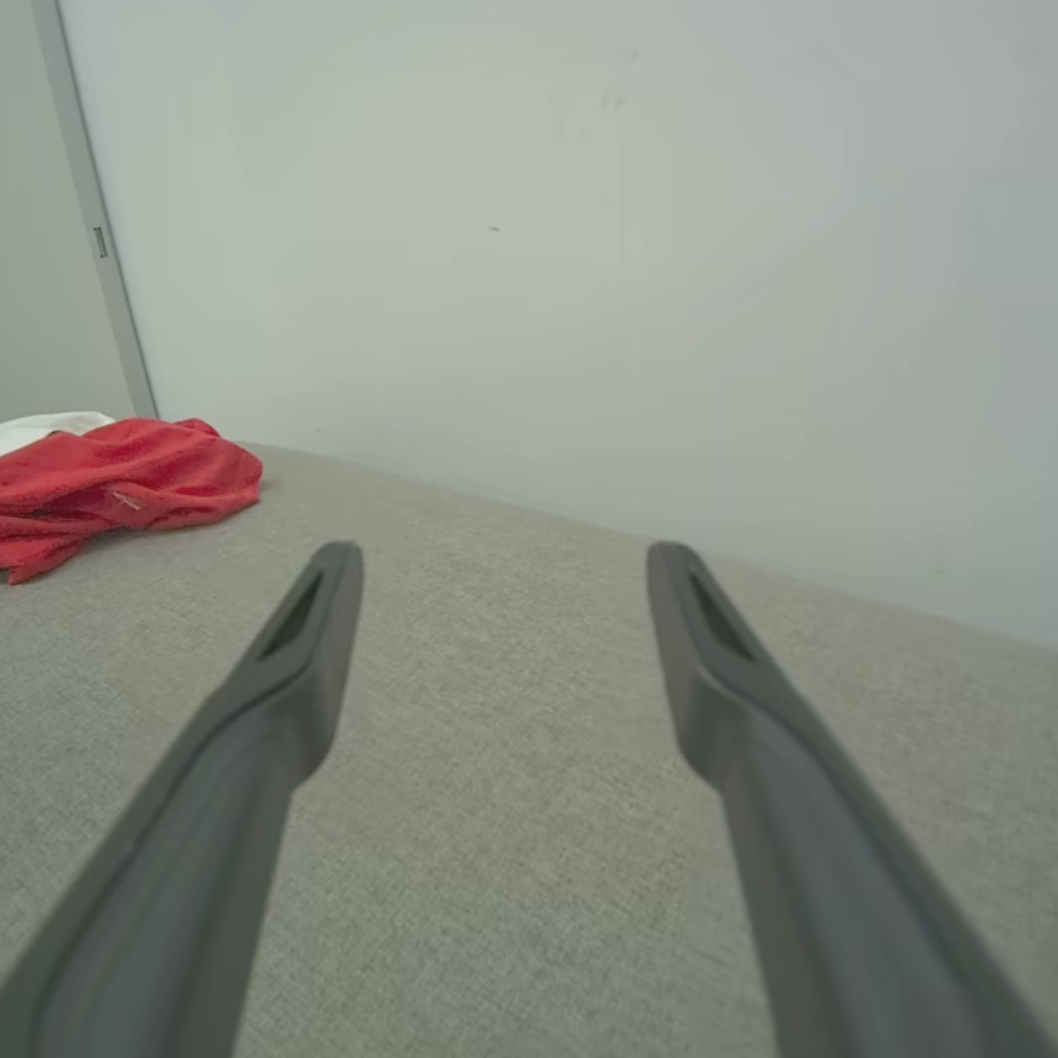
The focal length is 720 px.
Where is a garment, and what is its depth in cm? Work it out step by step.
Location: (43, 492)
Endpoints: (32, 444), (53, 569)
Apparent size = sqrt((53 - 32)**2 + (569 - 444)**2) = 127 px
True size ~ 7.7 cm
Depth = focal length * true size / apparent size = 720 * 7.7 / 127 = 43.7 cm
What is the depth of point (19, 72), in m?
0.806
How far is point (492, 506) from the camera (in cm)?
49.8
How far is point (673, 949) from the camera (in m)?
0.197
